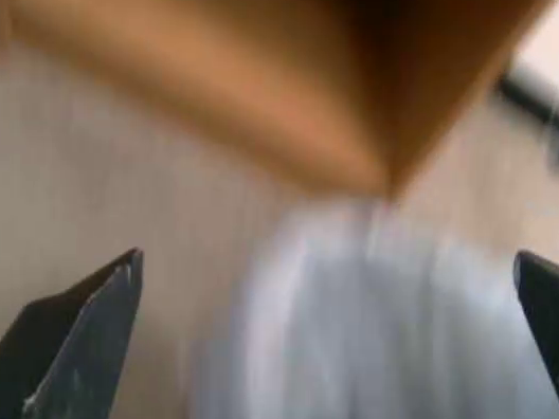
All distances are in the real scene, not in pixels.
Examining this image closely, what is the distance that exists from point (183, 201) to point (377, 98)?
0.229m

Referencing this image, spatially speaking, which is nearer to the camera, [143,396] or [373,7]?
[143,396]

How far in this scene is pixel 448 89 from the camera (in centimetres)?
47.9

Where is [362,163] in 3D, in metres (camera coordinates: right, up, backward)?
(0.082, 0.033, -0.521)

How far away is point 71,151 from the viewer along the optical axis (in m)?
0.454

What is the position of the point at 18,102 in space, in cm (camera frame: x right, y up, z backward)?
(-22.5, 6.9, -45.0)

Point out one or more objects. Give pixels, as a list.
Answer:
- blurred grey bag (398, 392)

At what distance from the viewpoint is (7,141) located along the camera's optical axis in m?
0.431

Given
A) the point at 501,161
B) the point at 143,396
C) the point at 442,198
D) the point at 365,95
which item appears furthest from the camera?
the point at 501,161

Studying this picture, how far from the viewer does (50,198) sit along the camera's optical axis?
1.404ft

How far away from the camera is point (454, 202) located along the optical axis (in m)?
0.686

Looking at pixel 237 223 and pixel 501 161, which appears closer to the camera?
pixel 237 223

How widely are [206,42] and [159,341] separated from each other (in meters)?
0.209

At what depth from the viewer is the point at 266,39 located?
0.526m

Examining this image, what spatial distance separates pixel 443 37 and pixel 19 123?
1.274ft

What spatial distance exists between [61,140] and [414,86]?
1.112 ft

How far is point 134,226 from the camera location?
0.453 meters

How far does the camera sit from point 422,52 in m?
0.533
